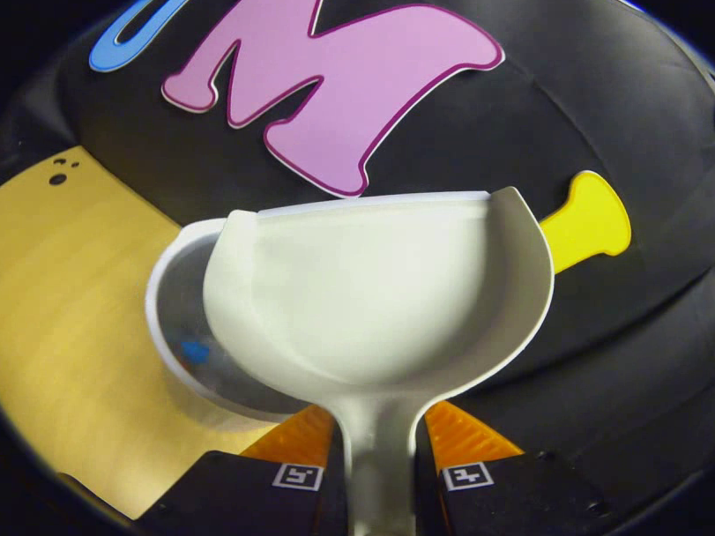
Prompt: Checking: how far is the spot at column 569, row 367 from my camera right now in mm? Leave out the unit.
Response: 403

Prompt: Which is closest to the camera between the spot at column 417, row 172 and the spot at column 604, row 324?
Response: spot at column 417, row 172

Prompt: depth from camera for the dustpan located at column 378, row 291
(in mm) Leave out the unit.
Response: 163

